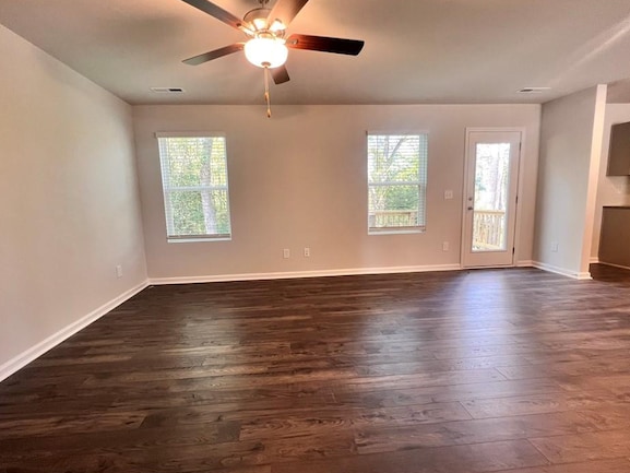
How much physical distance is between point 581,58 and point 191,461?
4.38 metres

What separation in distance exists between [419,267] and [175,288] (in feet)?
11.7

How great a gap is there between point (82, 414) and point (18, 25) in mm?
2641

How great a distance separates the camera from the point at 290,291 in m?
3.71

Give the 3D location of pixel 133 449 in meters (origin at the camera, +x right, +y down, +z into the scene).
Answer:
(-0.88, 1.03, 1.39)

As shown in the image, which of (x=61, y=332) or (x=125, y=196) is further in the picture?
(x=125, y=196)

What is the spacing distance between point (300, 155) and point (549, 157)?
3589mm

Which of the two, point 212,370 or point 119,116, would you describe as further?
point 119,116

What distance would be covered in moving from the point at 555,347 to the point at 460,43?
8.27ft

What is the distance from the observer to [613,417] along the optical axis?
1591 mm

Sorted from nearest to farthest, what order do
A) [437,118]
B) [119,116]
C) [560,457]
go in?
[560,457] → [119,116] → [437,118]

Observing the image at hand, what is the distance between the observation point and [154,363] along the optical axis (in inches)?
84.1

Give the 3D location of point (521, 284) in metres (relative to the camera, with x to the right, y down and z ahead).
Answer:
(2.61, 0.61, 3.81)

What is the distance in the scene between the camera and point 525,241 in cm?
466

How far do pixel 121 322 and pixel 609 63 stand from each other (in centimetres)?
548

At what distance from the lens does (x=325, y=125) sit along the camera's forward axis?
4.13 m

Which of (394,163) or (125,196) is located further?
(394,163)

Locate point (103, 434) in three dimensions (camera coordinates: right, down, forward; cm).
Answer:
(-110, 102, 148)

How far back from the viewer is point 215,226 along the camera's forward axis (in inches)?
165

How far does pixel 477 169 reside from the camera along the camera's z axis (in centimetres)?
444

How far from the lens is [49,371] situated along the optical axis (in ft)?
6.66

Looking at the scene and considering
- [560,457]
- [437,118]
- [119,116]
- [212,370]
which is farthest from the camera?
[437,118]

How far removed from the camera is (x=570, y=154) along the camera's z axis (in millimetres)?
4047
